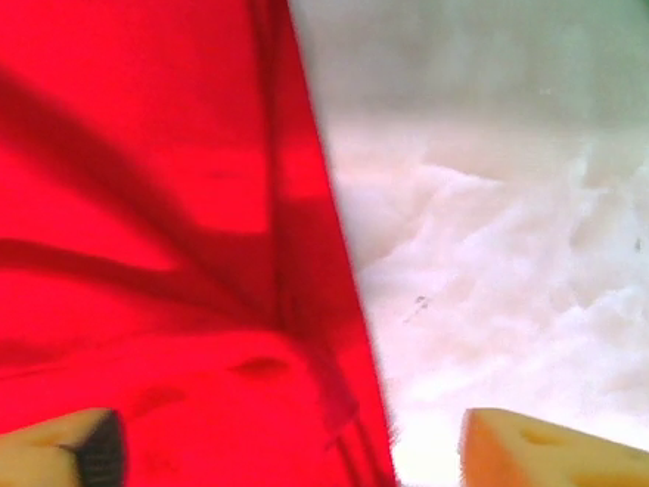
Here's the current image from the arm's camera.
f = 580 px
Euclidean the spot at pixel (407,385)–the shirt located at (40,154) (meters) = 0.12
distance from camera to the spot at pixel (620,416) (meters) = 0.17
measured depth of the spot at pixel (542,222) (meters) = 0.16
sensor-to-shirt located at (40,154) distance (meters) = 0.15
